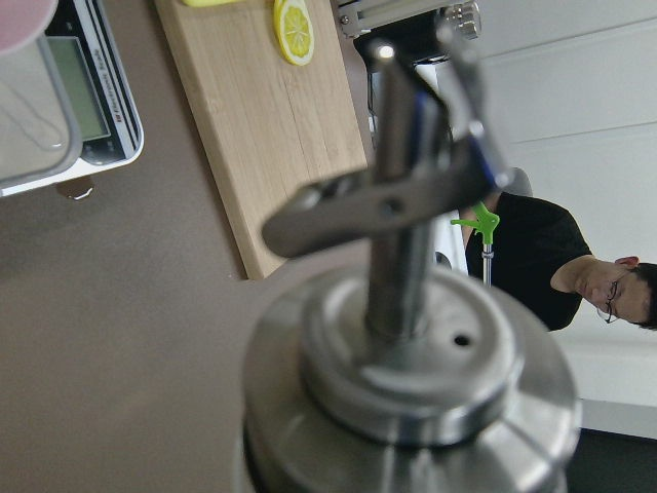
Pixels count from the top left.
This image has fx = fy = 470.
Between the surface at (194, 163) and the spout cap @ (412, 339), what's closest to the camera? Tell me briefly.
Looks like the spout cap @ (412, 339).
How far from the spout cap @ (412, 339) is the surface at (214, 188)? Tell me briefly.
Around 0.267 m, point to point.
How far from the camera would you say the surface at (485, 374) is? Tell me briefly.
About 0.131 m.
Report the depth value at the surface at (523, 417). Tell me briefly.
About 0.130 m from the camera.
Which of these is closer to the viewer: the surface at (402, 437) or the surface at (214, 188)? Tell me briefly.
the surface at (402, 437)
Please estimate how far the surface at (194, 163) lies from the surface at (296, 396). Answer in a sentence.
I get 0.260 m.
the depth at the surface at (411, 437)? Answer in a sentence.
The depth is 0.122 m.
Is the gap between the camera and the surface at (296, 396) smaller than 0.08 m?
nope
